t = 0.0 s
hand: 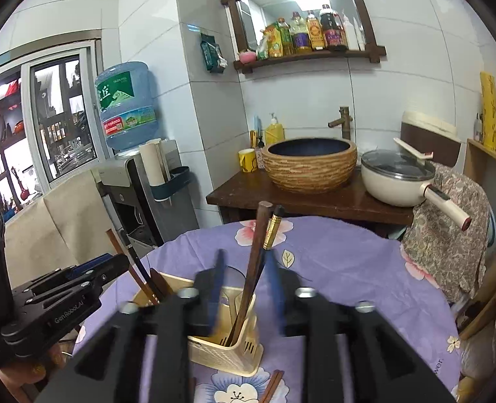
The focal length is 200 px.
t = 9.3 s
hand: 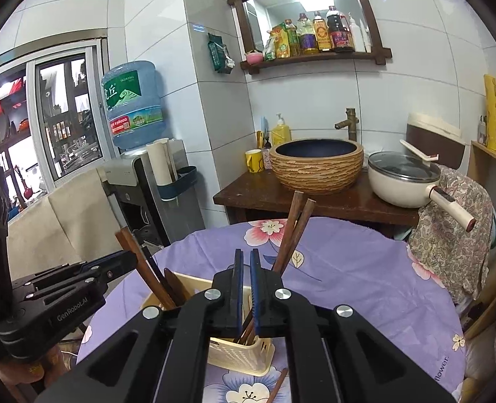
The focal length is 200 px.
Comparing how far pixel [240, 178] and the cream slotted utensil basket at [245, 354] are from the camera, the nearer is the cream slotted utensil basket at [245, 354].
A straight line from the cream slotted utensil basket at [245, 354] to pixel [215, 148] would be 78.4 cm long.
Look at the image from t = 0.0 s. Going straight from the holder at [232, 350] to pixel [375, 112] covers 102.6 cm.
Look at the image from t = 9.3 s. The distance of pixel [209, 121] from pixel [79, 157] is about 72.0 cm.
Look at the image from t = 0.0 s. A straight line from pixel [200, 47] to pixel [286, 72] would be 43.9 cm long.
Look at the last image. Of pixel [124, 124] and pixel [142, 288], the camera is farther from pixel [124, 124].
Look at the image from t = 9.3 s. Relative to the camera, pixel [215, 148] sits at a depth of 82.9 cm.
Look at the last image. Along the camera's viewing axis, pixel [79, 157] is 74.3 cm out.
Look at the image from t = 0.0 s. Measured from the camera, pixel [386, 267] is 31.8 cm away.
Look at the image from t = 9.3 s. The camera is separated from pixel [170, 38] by 61.4 cm.
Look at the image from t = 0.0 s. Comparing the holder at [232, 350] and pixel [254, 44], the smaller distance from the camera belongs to the holder at [232, 350].
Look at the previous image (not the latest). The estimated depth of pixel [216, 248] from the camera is 49.5 cm.
